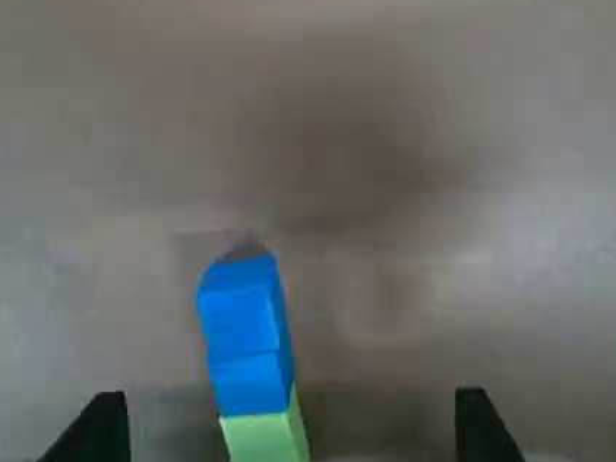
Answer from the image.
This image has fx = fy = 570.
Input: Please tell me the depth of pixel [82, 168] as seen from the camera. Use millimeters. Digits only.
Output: 158
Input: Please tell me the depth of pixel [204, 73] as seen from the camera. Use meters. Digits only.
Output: 0.145
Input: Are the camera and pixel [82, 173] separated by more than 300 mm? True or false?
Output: False
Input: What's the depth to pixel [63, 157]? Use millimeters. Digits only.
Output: 157
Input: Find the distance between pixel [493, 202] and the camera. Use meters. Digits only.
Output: 0.152
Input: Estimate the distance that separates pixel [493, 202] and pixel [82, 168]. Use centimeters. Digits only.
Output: 11.3
